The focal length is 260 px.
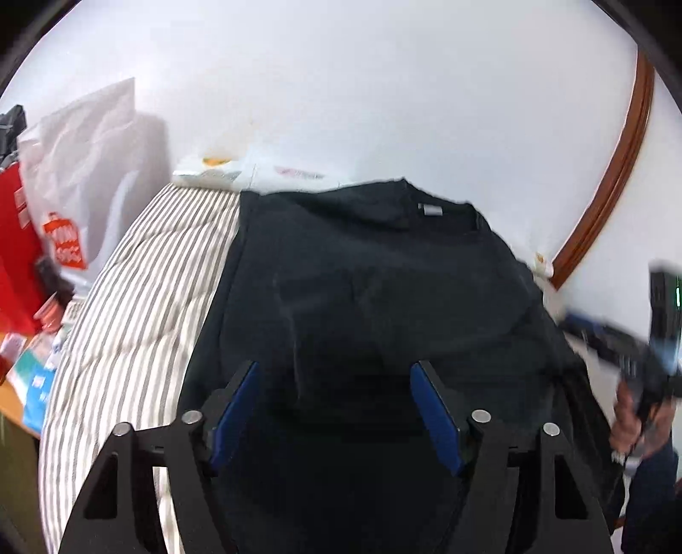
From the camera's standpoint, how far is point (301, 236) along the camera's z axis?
255 mm

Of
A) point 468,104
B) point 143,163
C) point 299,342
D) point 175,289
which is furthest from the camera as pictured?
point 468,104

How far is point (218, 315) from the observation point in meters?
0.16

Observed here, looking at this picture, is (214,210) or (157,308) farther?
(214,210)

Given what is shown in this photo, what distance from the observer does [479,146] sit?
388mm

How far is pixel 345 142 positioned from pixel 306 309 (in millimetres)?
304

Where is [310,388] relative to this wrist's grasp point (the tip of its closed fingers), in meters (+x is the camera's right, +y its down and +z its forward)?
(-0.015, 0.026, 0.020)

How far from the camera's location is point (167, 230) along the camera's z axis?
251 millimetres

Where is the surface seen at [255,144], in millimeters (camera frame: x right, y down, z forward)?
(-121, -220, 339)

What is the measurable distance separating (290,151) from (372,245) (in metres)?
0.20

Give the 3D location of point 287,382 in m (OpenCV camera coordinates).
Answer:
(-0.029, 0.057, 0.150)

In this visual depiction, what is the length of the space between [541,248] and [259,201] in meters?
0.74

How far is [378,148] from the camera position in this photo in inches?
14.92

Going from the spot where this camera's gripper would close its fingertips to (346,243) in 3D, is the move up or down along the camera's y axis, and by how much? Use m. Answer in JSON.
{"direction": "up", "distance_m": 0.085}

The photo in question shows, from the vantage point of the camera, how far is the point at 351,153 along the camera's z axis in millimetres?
378

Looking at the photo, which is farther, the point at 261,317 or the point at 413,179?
the point at 413,179

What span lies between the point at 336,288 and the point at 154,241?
0.684 feet

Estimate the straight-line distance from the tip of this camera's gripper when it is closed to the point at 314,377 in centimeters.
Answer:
3.5

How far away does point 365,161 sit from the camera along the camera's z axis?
1.282 ft

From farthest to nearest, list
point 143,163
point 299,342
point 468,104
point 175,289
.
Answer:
point 468,104
point 143,163
point 175,289
point 299,342

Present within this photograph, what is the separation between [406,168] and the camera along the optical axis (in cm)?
40.7

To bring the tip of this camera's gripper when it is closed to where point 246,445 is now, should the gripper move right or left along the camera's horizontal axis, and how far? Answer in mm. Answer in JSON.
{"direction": "left", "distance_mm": 48}

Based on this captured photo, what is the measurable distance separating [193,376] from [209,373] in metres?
0.01

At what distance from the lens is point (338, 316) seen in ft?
0.64

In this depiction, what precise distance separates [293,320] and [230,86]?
349mm

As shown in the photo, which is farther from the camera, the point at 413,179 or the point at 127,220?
the point at 413,179

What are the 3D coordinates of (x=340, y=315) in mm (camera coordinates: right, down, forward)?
(4, 20, 196)
